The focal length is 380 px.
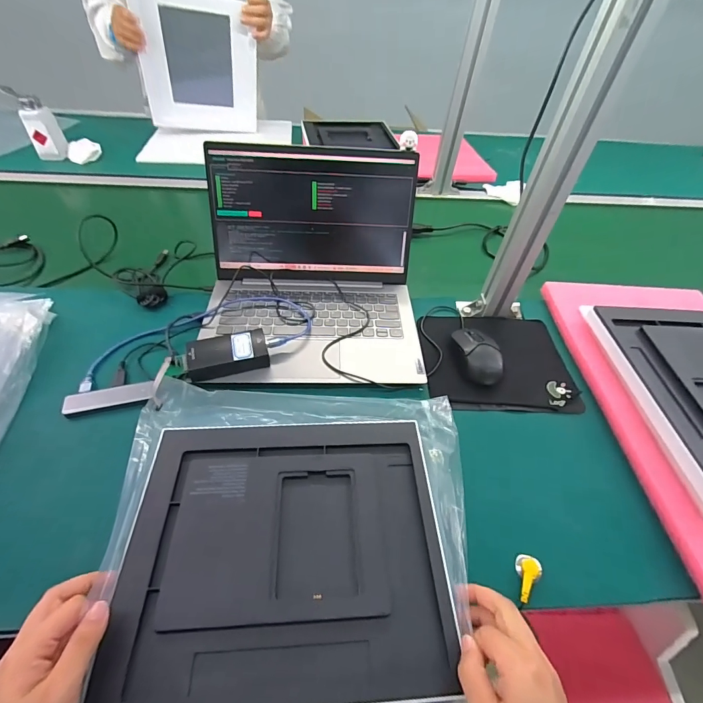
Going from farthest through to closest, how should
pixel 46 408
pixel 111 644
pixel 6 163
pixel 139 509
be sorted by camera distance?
1. pixel 6 163
2. pixel 46 408
3. pixel 139 509
4. pixel 111 644

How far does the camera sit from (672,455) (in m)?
0.434

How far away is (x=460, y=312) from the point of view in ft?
2.058

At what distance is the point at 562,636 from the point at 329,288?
0.868 m

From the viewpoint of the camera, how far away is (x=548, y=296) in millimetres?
642

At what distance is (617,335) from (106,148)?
1.161m

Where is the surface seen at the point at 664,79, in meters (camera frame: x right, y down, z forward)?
(1.504, -1.306, 1.800)

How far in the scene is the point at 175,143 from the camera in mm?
979

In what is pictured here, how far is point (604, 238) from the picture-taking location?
2.718ft

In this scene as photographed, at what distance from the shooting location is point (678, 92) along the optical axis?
5.886ft

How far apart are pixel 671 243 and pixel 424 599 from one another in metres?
0.868

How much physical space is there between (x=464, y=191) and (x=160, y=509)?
91.0 cm

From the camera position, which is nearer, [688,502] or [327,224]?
[688,502]

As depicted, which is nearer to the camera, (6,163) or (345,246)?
(345,246)

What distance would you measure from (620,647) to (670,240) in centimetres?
84.0

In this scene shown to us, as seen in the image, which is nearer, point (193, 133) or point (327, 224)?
point (327, 224)

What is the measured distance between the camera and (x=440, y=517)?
38.4cm

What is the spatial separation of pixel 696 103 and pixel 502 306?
2.125 m

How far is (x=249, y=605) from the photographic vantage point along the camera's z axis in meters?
0.330

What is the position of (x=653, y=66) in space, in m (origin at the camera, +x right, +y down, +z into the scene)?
(1.447, -1.368, 1.797)

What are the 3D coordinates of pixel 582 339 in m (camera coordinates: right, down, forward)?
(0.355, -0.019, 0.576)

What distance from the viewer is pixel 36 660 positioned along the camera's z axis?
263 mm

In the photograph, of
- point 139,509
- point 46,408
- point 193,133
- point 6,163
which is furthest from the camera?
point 193,133
